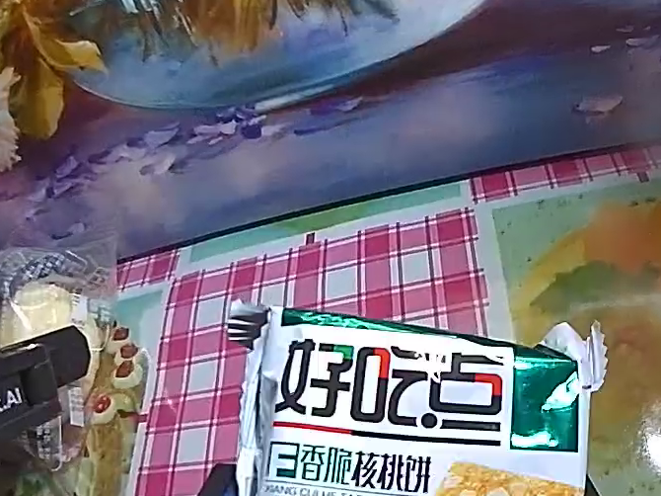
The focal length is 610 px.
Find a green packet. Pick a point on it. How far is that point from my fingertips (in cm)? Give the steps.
Where the fingertips would meet: pixel (395, 481), depth: about 12.9 cm
Green packet: pixel (416, 467), depth: about 9.9 cm
Ahead = object depth - fingertip depth = 9.9 - 12.9 = -3.0 cm
Right of the fingertips: about 0.3 cm
Down from the fingertips: about -1.1 cm
Total distance = sqrt(ahead^2 + right^2 + down^2) = sqrt((-3.0)^2 + 0.3^2 + (-1.1)^2) = 3.2 cm
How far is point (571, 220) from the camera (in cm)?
19.3
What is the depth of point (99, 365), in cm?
22.4
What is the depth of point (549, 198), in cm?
20.1
